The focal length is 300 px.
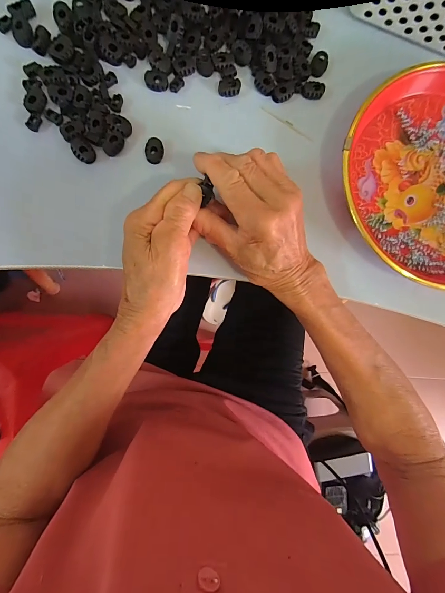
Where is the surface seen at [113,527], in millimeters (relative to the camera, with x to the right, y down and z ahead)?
(-70, 147, 194)

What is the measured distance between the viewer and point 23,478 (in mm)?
240

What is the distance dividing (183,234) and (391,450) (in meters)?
0.27

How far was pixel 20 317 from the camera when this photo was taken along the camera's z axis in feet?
3.06

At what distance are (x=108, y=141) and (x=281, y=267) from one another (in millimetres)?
193

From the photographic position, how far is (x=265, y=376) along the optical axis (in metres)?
0.46

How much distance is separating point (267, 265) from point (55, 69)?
25.9 centimetres

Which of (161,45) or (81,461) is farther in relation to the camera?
(161,45)

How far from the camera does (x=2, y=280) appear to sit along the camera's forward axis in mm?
876

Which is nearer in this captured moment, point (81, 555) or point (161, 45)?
point (81, 555)

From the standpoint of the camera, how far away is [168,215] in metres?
0.23

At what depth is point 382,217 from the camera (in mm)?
308

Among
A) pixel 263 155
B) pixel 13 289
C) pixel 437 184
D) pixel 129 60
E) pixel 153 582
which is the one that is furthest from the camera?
pixel 13 289

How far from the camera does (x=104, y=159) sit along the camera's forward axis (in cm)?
28.6

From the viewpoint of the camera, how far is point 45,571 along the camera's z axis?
0.578 ft

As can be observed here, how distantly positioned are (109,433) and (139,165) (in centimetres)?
26.2

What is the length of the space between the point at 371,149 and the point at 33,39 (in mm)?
333

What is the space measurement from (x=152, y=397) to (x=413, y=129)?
397mm

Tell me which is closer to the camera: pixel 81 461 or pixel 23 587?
pixel 23 587

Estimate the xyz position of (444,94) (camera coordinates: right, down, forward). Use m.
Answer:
(0.233, -0.213, 0.319)

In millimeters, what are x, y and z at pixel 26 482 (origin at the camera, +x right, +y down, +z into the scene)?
(-155, 147, 240)

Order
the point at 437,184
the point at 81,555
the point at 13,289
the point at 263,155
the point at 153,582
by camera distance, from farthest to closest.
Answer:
the point at 13,289
the point at 437,184
the point at 263,155
the point at 81,555
the point at 153,582

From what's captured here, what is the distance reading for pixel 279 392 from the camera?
0.45 metres
